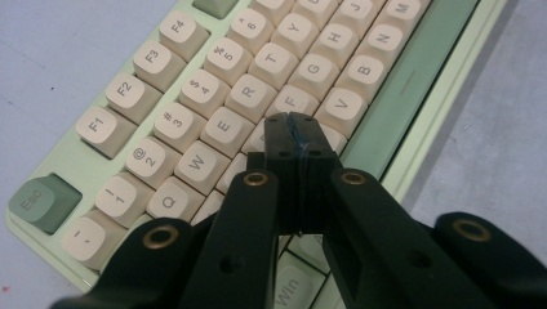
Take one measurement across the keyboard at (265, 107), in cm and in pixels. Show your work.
Real size ≈ 21.1 cm
Opposite edges: (30, 175), (481, 45)
Apparent size = sqrt((481 - 30)^2 + (175 - 45)^2) = 469 px
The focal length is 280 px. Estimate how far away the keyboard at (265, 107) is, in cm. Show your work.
Distance = focal length * real size / apparent size = 280 * 21.1 / 469 = 12.6 cm
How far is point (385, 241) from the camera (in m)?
0.056
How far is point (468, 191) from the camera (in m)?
0.126
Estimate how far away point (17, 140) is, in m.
0.167
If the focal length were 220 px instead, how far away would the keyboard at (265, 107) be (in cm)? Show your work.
Distance = focal length * real size / apparent size = 220 * 21.1 / 469 = 9.9 cm
